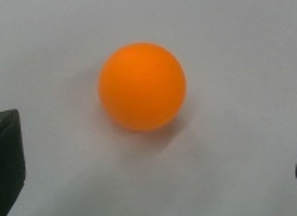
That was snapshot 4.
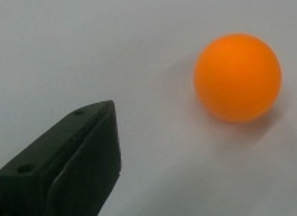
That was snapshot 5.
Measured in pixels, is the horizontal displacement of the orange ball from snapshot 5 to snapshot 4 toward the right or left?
left
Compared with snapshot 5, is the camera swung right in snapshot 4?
yes
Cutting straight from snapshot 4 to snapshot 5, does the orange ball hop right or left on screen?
right
